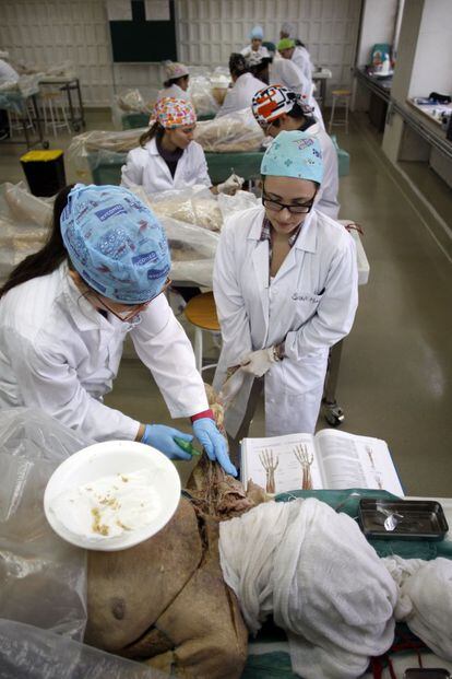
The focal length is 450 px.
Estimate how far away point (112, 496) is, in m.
0.933
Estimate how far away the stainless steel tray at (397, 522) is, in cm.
112.5
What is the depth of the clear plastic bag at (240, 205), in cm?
275.0
